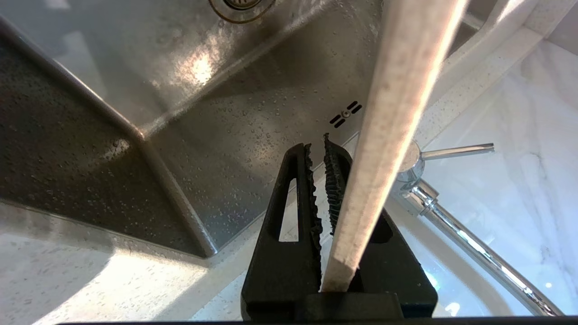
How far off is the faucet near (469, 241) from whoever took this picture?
about 34.6 cm
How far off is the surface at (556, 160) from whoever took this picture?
about 43.3 cm
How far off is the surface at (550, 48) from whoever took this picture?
about 51.5 cm
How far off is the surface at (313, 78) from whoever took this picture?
about 41.9 cm
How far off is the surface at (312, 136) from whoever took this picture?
about 38.7 cm
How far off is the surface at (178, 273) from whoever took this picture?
about 26.8 cm
